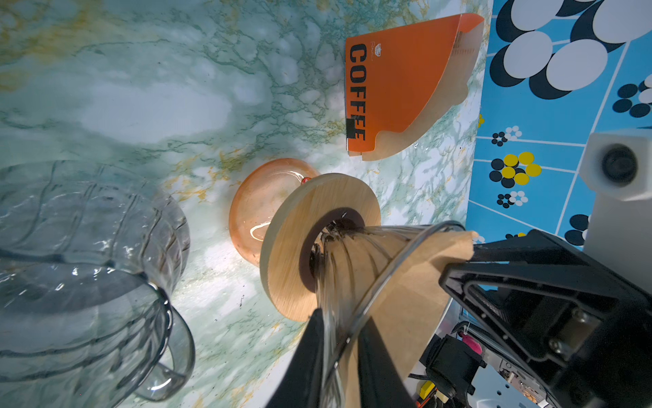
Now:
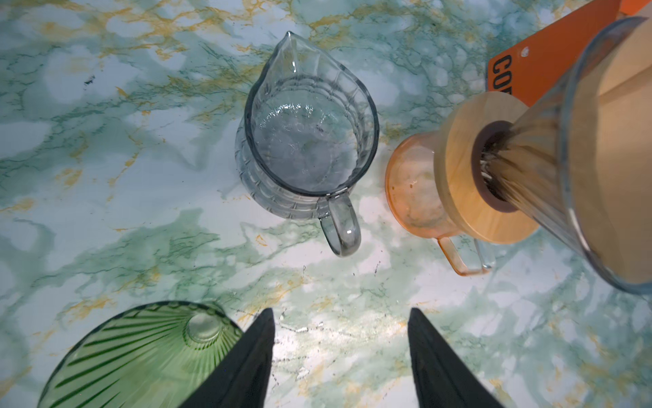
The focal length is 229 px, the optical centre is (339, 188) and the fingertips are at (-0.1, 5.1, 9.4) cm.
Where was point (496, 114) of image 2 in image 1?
[338, 202]
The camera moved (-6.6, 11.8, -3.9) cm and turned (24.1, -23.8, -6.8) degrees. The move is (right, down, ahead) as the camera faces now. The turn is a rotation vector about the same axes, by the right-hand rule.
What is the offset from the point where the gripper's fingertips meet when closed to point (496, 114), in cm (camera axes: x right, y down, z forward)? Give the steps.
Same point in image 1: (338, 202)
Lens distortion: small
Corrected for the turn = (338, 202) rotated by (-24.1, 23.8, 6.8) degrees = (438, 322)
Parallax in y = 322 - 114 = 208 px
Pixels from centre = 322 - 188 = 134 px
Depth = (focal length × move down - pixels from centre × move ahead) / parallax = (229 × 11.8 - 134 × (-3.9)) / 208 = (2702.2 - (-522.6)) / 208 = 3224.8 / 208 = 15.5 cm
Right of the camera ≈ 10.6 cm
Down from the camera ≈ -4.7 cm
From the fingertips = (right, down, depth) - fingertips = (10.6, -4.7, 15.5) - (-0.1, 5.1, 9.4) = (10.7, -9.8, 6.1) cm
Would closing now pinch that exact spot? no
